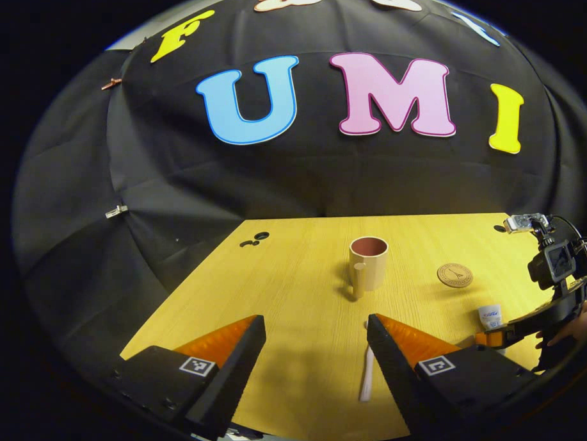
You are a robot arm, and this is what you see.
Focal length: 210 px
### How far away from the viewer does the white toothbrush located at (367, 377) sit? Tell me briefly.
Depth: 19.4 centimeters.

### the spot at pixel (246, 118) vs the beige cup located at (368, 265), which is further away
Answer in a sentence.
The spot at pixel (246, 118) is further away.

### What is the depth value of the coaster located at (454, 275)? Tell me briefly.
Somewhere near 34.4 centimeters.

### Please give distance of the coaster located at (454, 275) from the wooden desktop located at (291, 281). Answer in a sentence.
I'd say 38.7 centimeters.

### Can you tell me which is farther away, the wooden desktop located at (291, 281) or the spot at pixel (431, 227)? Answer in a sentence.
That would be the spot at pixel (431, 227).

### Length of the straight line joining the beige cup located at (368, 265) and the white toothbrush located at (367, 377)? Answer in a sentence.
I get 23.1 centimeters.

### Answer this for the image: the spot at pixel (321, 115) closer to the camera than the spot at pixel (298, 323)? (Y/N)
N.

